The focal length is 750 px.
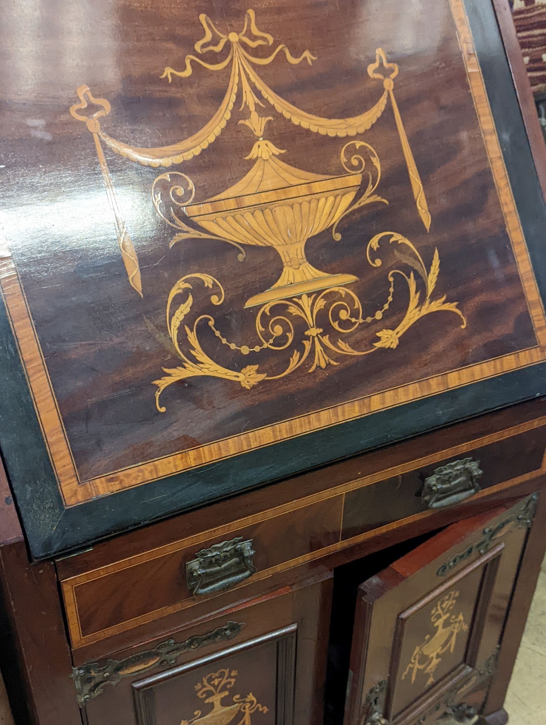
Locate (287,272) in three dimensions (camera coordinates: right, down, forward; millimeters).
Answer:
(19, -121, 1045)

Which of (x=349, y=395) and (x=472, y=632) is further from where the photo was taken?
(x=472, y=632)

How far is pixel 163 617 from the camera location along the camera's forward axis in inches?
39.9

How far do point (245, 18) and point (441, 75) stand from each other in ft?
1.03

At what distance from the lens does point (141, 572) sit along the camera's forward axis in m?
0.96

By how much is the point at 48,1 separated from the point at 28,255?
31 centimetres

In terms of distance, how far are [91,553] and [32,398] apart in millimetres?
201

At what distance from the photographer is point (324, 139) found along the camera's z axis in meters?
1.10

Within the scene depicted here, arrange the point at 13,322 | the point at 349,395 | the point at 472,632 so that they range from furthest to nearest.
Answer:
the point at 472,632, the point at 349,395, the point at 13,322

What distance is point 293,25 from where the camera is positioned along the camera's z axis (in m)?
1.10

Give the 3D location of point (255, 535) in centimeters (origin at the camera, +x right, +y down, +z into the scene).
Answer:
(-2, 24, 103)

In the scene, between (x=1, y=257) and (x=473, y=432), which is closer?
(x=1, y=257)

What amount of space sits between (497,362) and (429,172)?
30cm

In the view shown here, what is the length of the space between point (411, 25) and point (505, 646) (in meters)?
1.16

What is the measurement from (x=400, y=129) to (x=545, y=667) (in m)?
1.42

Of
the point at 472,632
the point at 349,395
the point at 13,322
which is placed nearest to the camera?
the point at 13,322

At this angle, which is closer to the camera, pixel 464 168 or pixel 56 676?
pixel 56 676

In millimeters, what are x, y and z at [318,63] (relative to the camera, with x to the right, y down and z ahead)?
(63, -419, 1113)

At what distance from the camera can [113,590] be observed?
950 mm

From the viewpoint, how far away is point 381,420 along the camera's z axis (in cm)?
107

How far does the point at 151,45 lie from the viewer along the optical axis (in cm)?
101

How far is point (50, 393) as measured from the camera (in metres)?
0.89

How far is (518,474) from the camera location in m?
1.28
